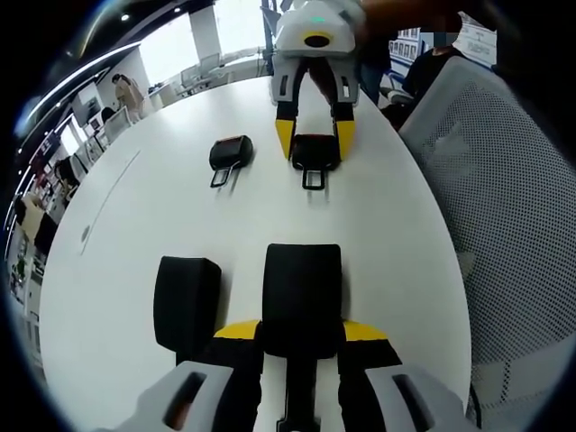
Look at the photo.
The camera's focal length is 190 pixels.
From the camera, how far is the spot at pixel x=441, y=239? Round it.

14 cm

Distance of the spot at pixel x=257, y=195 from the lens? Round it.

20 cm

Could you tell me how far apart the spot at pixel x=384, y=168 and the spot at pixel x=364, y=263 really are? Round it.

13 cm

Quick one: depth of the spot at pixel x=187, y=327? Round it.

10 cm

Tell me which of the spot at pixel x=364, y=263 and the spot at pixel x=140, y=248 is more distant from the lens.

the spot at pixel x=140, y=248

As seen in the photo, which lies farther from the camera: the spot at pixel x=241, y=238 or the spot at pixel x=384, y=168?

the spot at pixel x=384, y=168

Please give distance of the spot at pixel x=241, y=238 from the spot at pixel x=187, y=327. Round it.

9 cm

